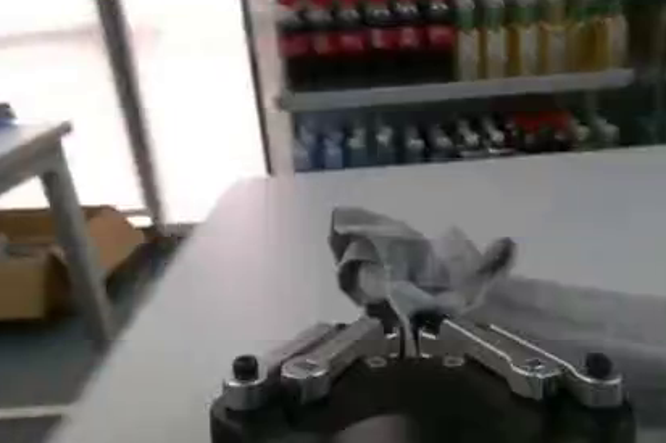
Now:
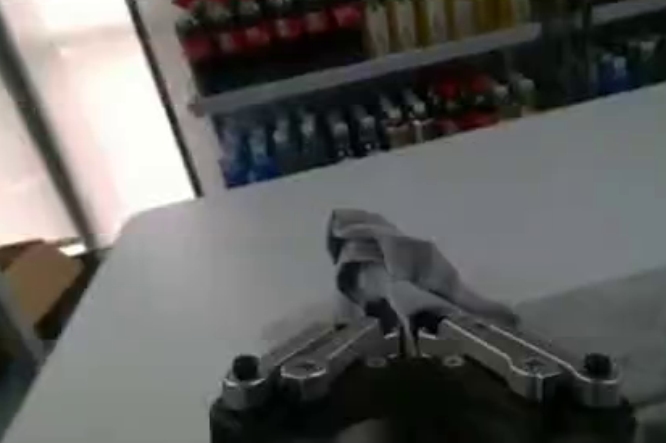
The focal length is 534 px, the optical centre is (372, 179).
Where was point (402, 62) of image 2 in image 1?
[487, 88]
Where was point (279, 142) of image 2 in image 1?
[354, 149]
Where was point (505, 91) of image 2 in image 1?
[587, 132]
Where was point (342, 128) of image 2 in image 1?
[417, 143]
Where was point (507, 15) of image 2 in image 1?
[600, 57]
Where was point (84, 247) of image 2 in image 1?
[150, 219]
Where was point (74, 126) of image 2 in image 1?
[164, 105]
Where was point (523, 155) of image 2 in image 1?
[615, 183]
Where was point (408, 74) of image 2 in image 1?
[491, 102]
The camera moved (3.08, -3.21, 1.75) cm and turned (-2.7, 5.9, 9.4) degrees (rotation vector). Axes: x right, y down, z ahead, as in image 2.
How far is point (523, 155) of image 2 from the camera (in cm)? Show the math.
Same point in image 1: (615, 183)
Lens distortion: small
Without the rotation = (615, 183) rotated by (2.7, -5.9, -9.4) degrees = (548, 124)
Shift in y = 124 - 155 = -31 px
Pixels from centre = 124 - 179 = -55 px
Depth = (focal length * move down - pixels from centre * move ahead) / shift = (534 * (-3.21) - (-55) * 1.75) / (-31) = (-1714.14 - (-96.25)) / (-31) = -1617.89 / (-31) = 52.2 cm
